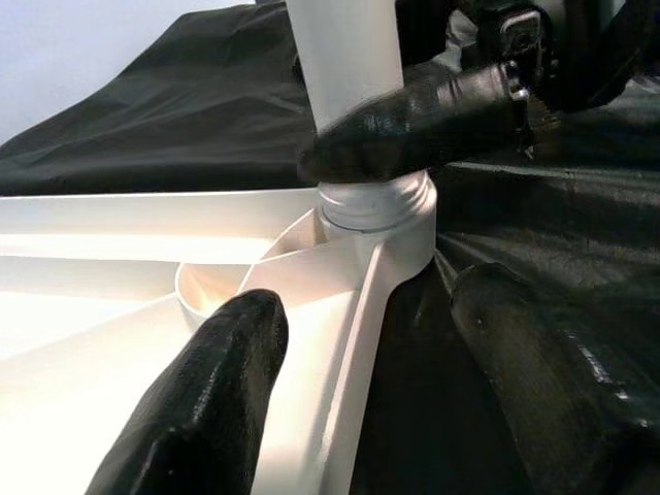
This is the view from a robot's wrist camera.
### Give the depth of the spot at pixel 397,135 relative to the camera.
Around 0.141 m.

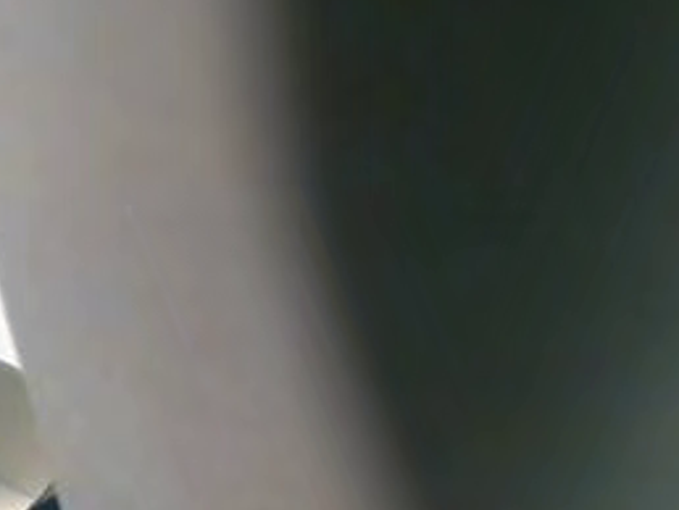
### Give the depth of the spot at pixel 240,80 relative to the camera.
Around 0.046 m.

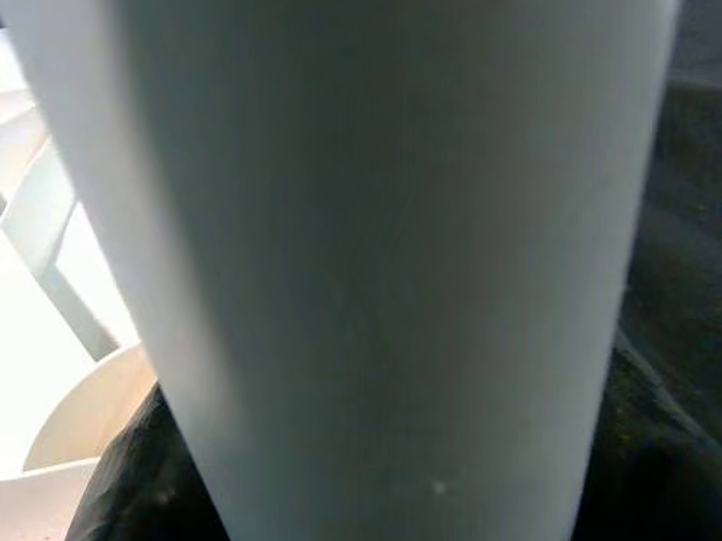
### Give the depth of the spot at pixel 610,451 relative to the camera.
Around 0.063 m.

